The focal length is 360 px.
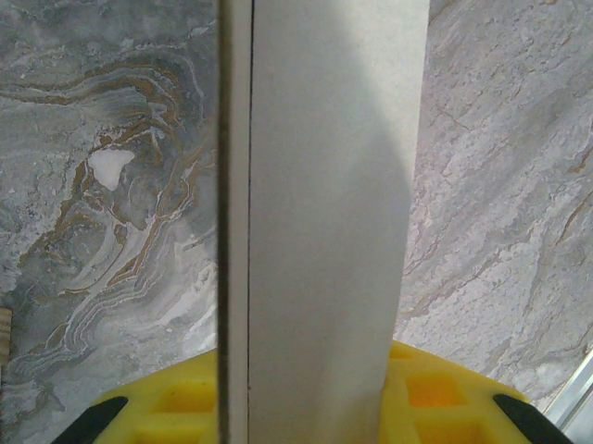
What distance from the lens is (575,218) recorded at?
20.6 cm

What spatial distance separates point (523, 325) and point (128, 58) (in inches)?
10.18

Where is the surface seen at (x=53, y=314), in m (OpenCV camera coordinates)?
(-0.128, 0.048, 0.186)

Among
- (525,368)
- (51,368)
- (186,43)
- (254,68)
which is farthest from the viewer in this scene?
(525,368)

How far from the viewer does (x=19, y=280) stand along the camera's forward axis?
7.13 inches

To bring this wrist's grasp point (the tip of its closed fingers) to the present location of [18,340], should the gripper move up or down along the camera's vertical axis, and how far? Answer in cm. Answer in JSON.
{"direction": "down", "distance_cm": 2.6}

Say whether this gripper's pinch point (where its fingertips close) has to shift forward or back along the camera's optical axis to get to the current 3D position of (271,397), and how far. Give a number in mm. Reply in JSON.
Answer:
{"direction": "back", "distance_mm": 29}

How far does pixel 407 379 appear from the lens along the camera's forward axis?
0.070 metres

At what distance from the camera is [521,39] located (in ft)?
0.606

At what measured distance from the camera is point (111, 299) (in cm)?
18.7

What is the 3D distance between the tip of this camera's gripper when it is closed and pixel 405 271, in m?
0.122

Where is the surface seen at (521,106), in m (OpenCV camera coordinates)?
(0.117, -0.062, 0.191)

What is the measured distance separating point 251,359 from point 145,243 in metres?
0.141

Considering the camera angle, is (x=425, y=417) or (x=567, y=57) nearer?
(x=425, y=417)

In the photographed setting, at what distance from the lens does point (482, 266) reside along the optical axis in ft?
0.674

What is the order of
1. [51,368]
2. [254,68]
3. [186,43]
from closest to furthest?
[254,68], [186,43], [51,368]

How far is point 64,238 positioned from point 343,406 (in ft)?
0.561

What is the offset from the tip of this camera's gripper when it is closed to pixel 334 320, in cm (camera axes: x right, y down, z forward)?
(0.4, -1.8, -3.0)

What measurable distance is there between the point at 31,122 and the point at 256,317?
0.173 metres

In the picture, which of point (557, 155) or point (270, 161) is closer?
point (270, 161)

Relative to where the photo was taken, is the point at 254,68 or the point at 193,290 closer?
the point at 254,68

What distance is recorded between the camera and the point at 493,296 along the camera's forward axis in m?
0.209

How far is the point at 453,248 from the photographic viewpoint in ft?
0.661

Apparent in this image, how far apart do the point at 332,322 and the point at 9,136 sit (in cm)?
18.7

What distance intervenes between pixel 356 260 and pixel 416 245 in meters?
0.148

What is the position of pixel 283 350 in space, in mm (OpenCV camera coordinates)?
(-3, 22, 62)

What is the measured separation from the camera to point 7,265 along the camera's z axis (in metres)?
0.179
